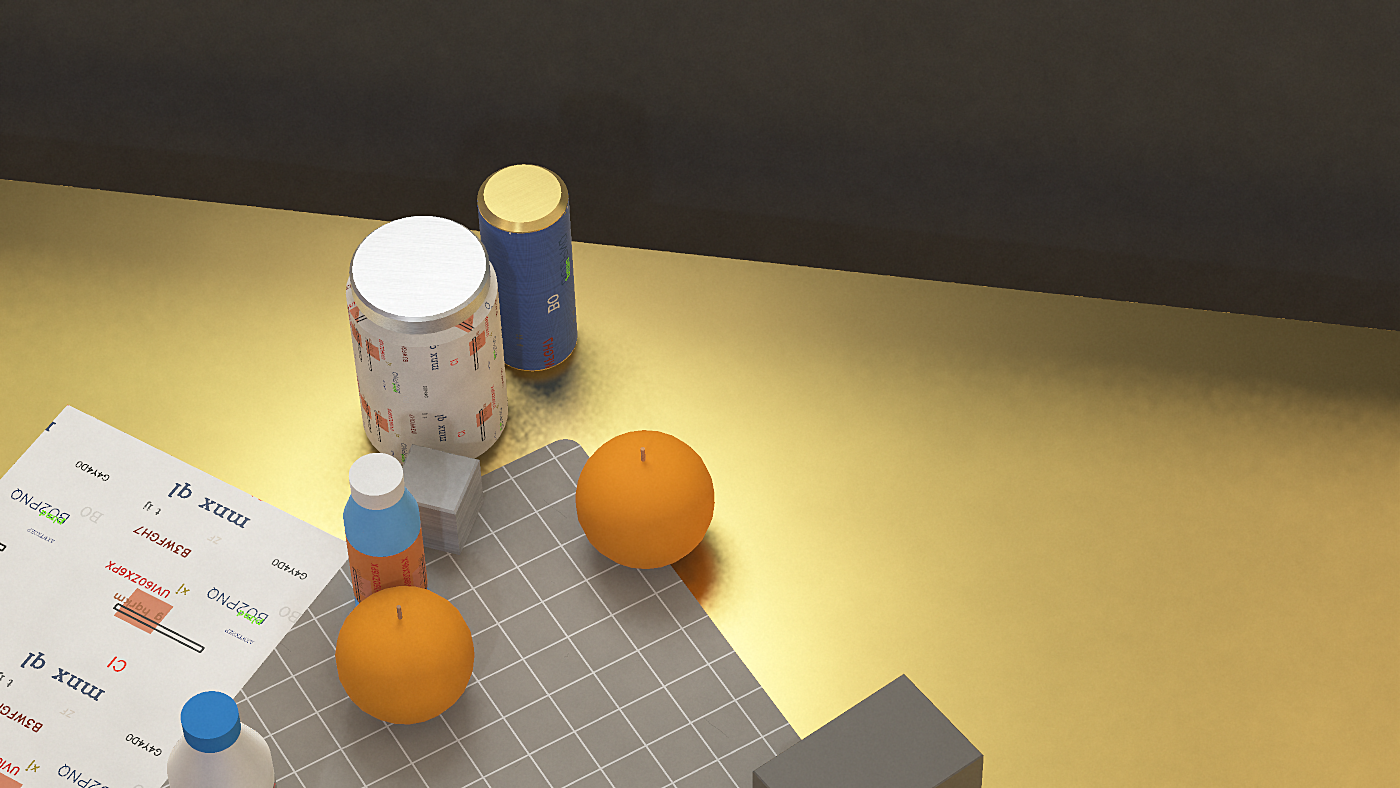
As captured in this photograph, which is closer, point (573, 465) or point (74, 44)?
point (573, 465)

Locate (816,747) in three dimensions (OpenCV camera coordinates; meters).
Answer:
(0.064, 0.193, 2.183)

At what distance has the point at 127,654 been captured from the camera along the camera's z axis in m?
2.278

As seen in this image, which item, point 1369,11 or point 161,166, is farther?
point 161,166

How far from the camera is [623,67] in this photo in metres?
2.491

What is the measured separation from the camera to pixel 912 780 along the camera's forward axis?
216.8 cm

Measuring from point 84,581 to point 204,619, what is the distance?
0.077m

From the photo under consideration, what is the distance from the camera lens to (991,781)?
2.214 m

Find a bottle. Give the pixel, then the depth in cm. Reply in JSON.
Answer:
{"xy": [382, 528], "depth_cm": 221.7}

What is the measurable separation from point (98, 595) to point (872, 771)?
0.468 meters

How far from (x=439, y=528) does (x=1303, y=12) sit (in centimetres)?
59.3

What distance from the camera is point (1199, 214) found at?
251.1 cm

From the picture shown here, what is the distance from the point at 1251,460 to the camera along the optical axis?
2.353 m

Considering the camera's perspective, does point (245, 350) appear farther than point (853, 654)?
Yes

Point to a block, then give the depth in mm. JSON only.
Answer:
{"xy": [444, 495], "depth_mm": 2294}

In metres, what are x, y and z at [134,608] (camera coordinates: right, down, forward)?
(-0.325, 0.123, 2.299)

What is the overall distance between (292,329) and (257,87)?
207 millimetres

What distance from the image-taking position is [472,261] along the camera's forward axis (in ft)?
7.475

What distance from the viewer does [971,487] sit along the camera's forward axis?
2.344 meters
